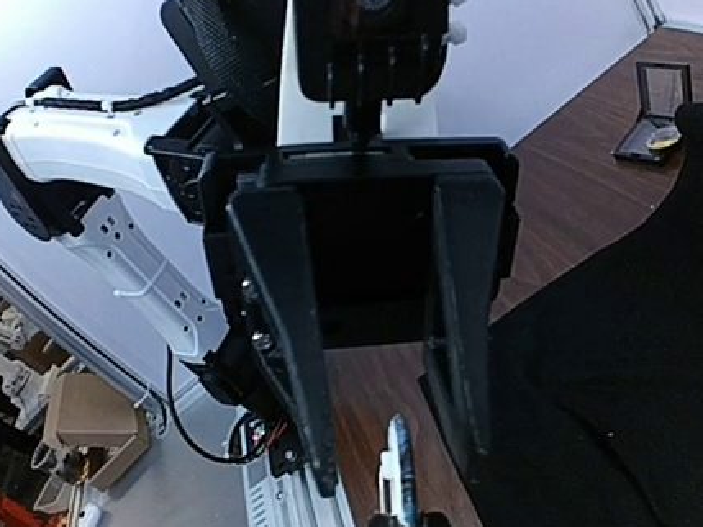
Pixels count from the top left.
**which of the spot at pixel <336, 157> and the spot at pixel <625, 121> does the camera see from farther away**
spot at pixel <625, 121>

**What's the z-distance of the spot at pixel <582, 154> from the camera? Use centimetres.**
62.1

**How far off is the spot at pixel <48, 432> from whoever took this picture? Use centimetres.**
76.1

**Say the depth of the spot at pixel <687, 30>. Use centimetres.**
68.8

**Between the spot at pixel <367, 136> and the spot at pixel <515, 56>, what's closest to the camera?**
spot at pixel <367, 136>

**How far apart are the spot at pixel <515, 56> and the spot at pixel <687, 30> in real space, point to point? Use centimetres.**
28.7

